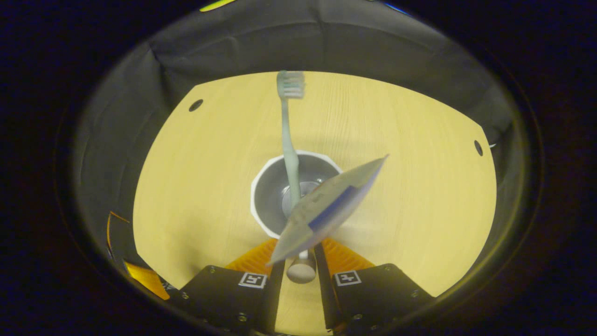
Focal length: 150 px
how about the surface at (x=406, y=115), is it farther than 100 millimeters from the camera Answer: Yep.
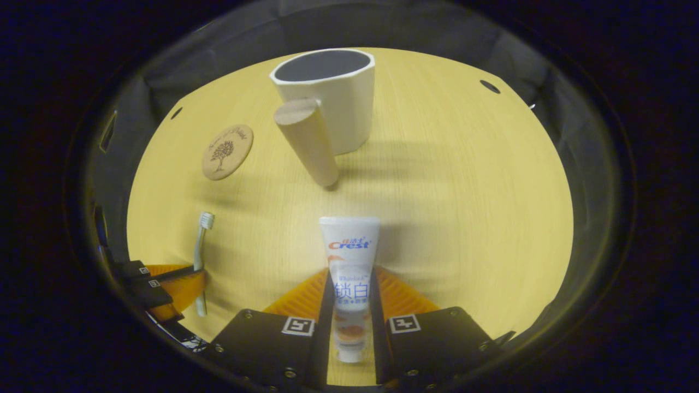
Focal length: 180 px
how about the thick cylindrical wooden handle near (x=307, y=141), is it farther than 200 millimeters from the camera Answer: Nope.
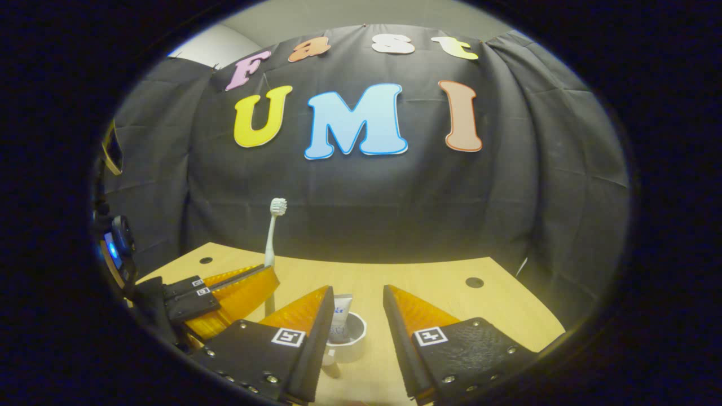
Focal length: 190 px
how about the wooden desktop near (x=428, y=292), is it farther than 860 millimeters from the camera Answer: Nope.
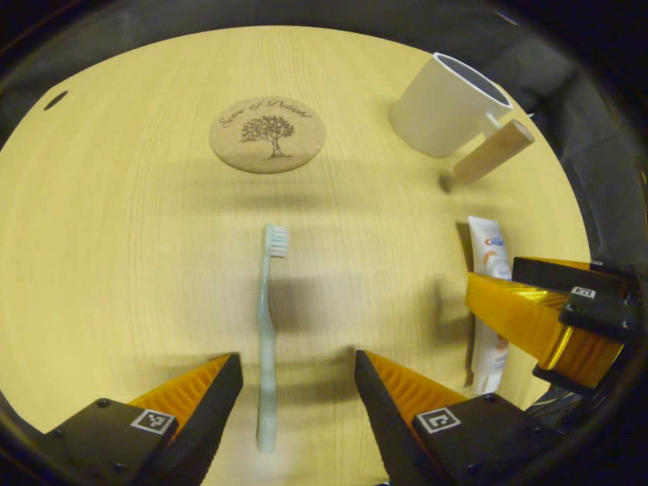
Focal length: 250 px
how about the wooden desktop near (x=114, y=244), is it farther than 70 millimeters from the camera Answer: Yep.
